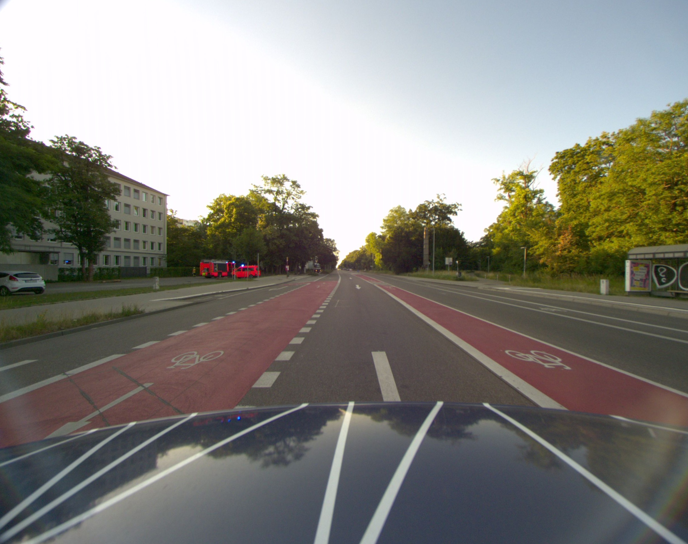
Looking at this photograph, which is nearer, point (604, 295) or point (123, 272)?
point (604, 295)

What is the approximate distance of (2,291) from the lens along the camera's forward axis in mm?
15596

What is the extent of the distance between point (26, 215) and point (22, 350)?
16711 millimetres

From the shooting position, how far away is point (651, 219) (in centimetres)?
2183

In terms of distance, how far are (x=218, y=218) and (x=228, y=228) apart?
667cm

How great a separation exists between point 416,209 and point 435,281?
35.7 meters

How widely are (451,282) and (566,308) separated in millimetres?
21680

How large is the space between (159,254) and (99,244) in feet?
88.3

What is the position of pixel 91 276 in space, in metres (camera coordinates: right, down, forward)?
(-29.81, 0.46, 31.98)

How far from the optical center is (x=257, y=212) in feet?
200

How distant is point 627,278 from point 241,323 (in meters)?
21.5

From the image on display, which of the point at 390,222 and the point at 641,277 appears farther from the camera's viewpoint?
the point at 390,222

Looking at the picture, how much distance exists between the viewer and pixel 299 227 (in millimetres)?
54843

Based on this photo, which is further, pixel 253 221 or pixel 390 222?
pixel 390 222

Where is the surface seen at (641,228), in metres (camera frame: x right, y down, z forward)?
(26.52, -3.83, 22.46)

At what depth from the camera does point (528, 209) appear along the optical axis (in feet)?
169

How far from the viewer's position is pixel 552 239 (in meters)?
29.9

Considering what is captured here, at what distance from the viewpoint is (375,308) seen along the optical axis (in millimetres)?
10805

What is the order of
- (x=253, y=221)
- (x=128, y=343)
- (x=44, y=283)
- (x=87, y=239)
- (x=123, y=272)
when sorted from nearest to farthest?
(x=128, y=343)
(x=44, y=283)
(x=87, y=239)
(x=123, y=272)
(x=253, y=221)

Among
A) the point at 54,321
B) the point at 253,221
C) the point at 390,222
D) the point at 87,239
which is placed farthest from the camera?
the point at 390,222

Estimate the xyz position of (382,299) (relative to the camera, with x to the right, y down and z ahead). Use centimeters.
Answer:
(204, 146, 1383)

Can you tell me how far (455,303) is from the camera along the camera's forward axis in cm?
1278

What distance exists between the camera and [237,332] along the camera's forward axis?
7210mm
